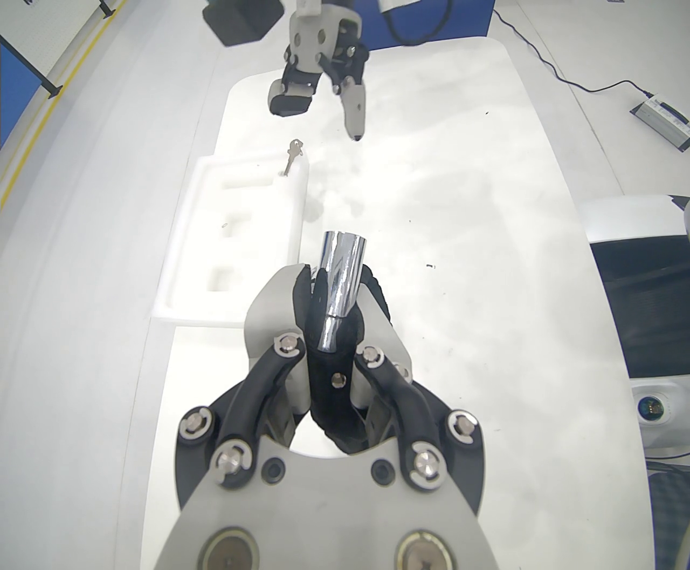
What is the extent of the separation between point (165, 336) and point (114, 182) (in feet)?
3.704

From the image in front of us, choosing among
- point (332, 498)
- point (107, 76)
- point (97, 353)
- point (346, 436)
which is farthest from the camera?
point (107, 76)

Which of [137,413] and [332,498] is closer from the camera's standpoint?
[332,498]

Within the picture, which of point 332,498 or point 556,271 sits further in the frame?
point 556,271

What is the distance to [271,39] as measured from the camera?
1679 millimetres

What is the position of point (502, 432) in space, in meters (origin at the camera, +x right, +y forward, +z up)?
(0.193, 0.277, -0.158)

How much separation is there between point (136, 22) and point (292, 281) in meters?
3.985

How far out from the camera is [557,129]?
1.086 m

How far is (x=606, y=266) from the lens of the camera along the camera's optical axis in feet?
1.960

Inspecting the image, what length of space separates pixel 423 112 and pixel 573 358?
1.464ft

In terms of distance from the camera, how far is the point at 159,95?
1.727 meters

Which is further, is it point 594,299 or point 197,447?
point 594,299

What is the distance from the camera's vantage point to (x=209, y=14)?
0.177m

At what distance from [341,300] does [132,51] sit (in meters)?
3.414

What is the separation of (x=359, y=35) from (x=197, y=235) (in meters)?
0.336

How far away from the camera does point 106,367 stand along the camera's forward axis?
112.3 centimetres

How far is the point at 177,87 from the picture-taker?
1.712m

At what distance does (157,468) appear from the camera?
1.079ft

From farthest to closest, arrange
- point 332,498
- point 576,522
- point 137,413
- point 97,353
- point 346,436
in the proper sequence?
point 97,353, point 137,413, point 576,522, point 346,436, point 332,498

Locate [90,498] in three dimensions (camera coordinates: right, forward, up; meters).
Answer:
(-0.979, 0.942, -0.853)

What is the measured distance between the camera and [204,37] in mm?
1872

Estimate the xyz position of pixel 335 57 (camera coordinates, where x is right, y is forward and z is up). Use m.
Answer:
(0.005, 0.241, 0.226)

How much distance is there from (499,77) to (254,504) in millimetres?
677
